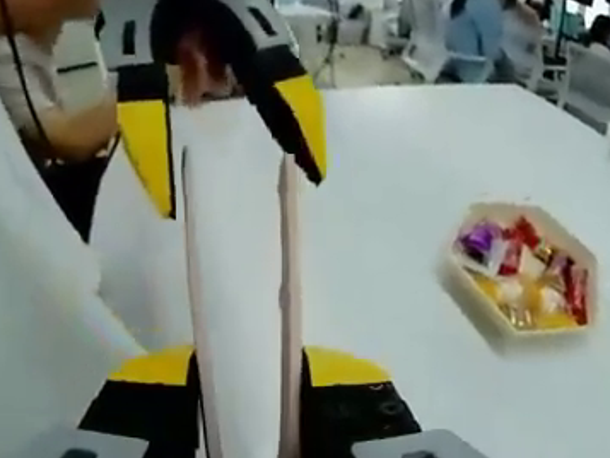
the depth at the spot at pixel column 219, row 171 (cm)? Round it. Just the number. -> 50
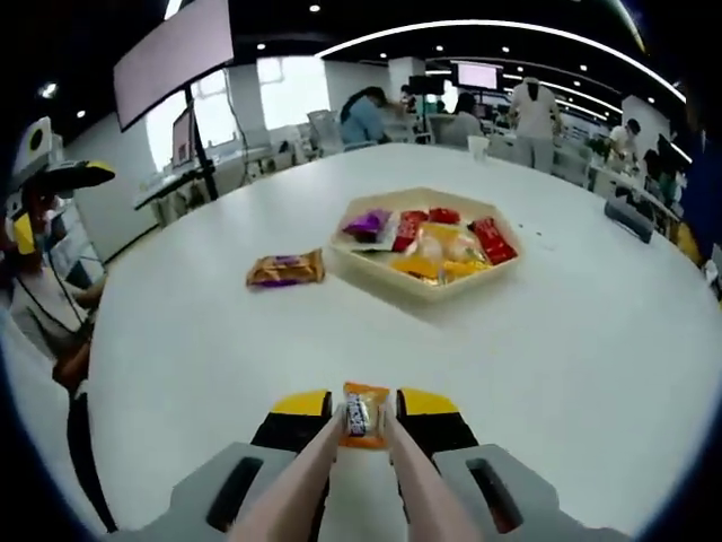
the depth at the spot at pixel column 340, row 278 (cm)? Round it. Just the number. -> 23
